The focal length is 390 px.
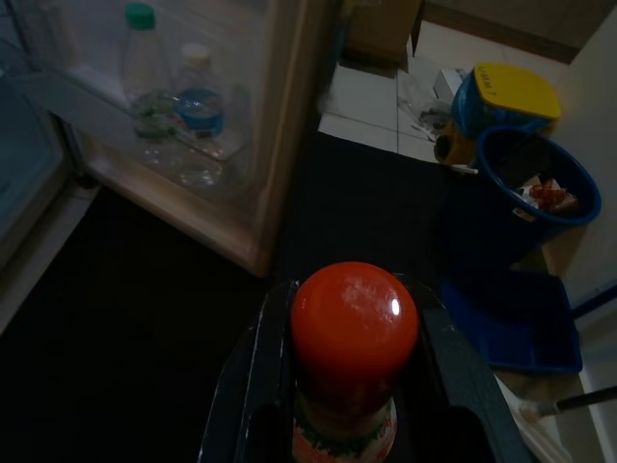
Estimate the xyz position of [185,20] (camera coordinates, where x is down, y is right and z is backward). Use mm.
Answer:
(-209, -125, -396)

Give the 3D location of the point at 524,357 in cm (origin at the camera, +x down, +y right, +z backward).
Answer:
(27.1, 44.9, -81.1)

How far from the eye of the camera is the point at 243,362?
0.07 metres

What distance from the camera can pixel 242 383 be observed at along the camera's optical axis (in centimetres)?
6.9

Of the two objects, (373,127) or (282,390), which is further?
(373,127)

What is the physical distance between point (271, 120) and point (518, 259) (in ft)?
2.26

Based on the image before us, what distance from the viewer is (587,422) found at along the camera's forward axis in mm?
692

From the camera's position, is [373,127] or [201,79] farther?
[373,127]

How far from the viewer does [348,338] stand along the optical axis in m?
0.07

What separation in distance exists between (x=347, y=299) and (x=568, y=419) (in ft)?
2.83

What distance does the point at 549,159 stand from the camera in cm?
85.3

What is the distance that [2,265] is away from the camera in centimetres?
75.8

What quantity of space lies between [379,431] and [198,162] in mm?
422

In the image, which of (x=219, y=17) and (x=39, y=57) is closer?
(x=219, y=17)

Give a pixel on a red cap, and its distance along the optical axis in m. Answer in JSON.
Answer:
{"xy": [354, 317], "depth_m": 0.073}

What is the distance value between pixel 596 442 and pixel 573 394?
0.08 m

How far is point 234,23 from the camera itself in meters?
0.38

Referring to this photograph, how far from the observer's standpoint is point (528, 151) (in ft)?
2.84
